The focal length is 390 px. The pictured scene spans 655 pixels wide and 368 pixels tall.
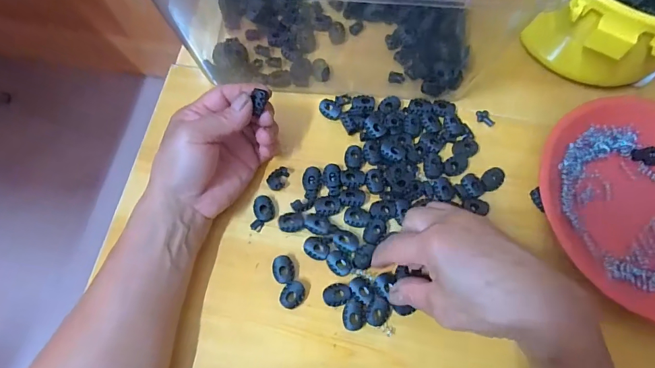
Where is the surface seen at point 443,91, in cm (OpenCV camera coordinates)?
(11.3, -9.0, 38.3)

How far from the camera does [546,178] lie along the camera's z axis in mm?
332

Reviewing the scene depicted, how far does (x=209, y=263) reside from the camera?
0.320m

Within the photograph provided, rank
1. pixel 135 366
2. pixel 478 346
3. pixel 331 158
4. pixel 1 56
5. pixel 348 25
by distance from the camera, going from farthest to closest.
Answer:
pixel 1 56 → pixel 348 25 → pixel 331 158 → pixel 478 346 → pixel 135 366

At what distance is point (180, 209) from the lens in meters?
0.293

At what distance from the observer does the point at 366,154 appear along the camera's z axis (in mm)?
355

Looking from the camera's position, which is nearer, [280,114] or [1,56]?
[280,114]

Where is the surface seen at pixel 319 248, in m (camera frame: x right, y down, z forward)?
(-0.007, 0.053, 0.324)

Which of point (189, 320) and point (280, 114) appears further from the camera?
point (280, 114)

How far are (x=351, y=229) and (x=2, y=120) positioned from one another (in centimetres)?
95.5

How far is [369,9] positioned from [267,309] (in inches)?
12.32

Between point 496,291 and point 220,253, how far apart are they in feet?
0.693

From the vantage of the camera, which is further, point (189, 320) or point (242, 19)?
point (242, 19)

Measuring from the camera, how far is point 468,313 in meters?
0.232

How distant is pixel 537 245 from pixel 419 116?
154mm

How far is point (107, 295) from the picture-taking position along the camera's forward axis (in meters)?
0.265

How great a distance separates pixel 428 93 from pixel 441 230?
0.180m

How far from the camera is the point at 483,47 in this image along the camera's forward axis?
41.1 cm

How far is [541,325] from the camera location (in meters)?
0.212

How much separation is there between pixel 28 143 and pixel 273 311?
35.75 inches

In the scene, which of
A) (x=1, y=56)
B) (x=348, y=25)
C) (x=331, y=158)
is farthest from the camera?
(x=1, y=56)

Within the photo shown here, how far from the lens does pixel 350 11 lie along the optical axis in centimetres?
41.7

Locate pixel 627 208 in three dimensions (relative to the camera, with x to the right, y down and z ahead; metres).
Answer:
(0.265, 0.022, 0.348)
